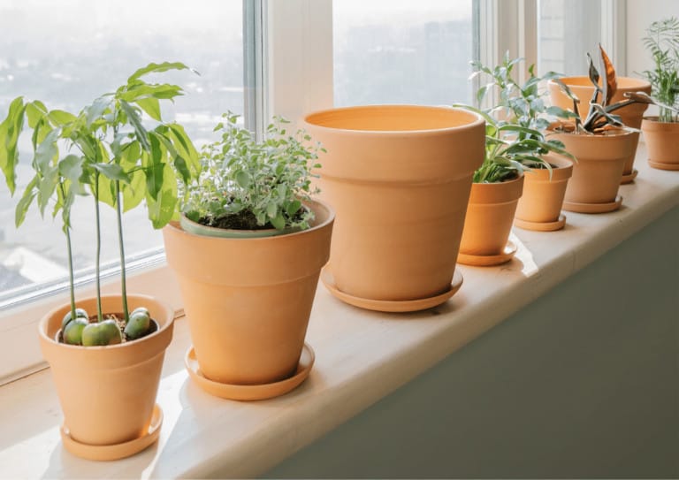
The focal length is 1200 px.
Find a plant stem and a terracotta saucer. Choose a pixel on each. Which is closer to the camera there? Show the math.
Plant stem: pixel (98, 247), depth ≈ 107.2 cm
Terracotta saucer: pixel (392, 303), depth ≈ 133.8 cm
Depths: 107.2 < 133.8
Answer: plant stem
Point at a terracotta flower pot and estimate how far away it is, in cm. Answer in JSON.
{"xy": [396, 197], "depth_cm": 128.2}
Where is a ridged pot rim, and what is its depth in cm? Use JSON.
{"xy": [404, 132], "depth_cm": 126.4}
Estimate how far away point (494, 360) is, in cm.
148.0
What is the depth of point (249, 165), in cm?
114.3
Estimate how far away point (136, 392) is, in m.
1.063
